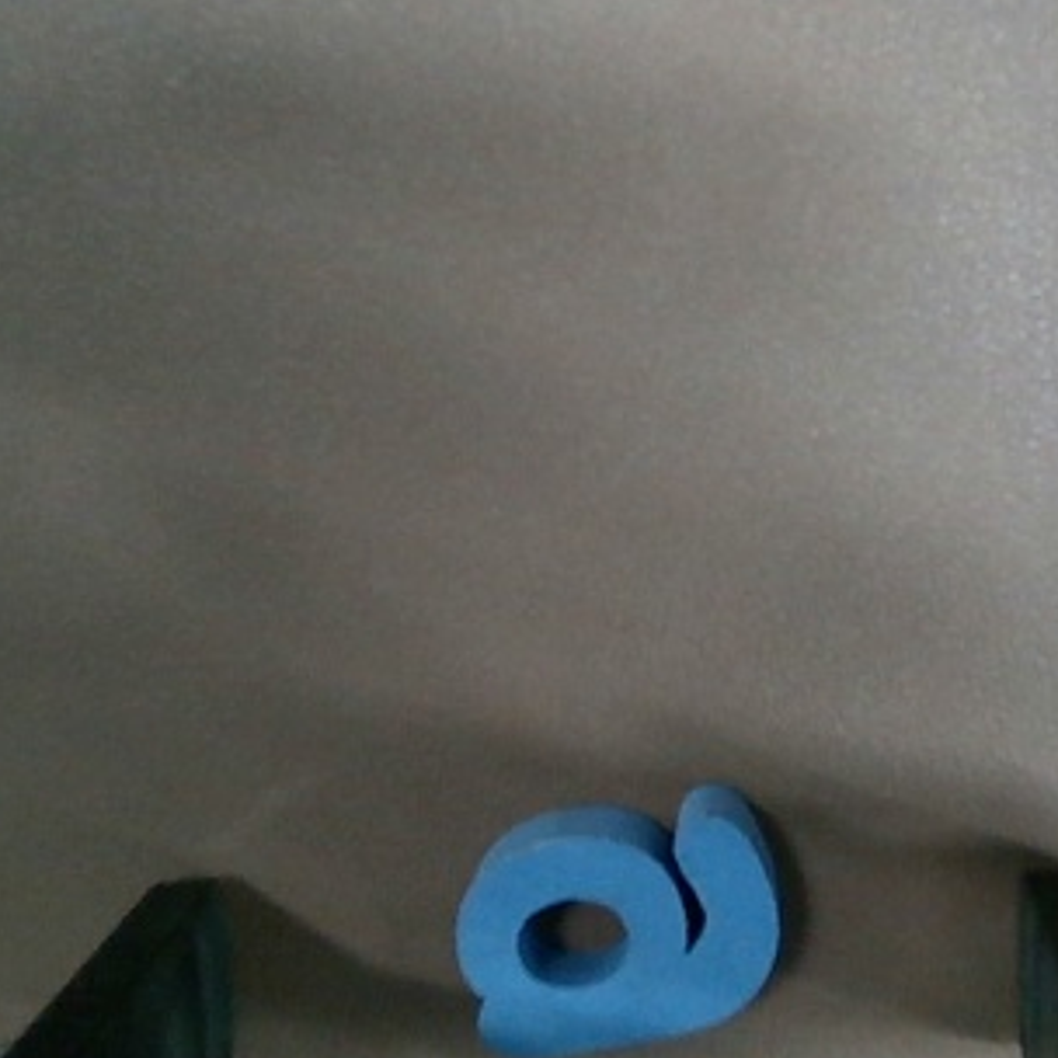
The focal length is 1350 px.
Input: What's the actual width across the blue Q-shaped letter at [687, 965]?
a: 47 millimeters
b: 68 millimeters
c: 33 millimeters
Output: c: 33 millimeters
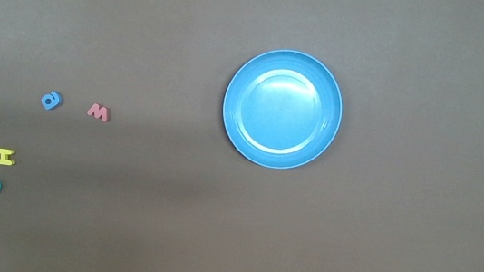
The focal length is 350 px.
Input: What's the actual width across the blue plate at [283, 103]?
a: 97 millimeters
b: 391 millimeters
c: 195 millimeters
Output: c: 195 millimeters
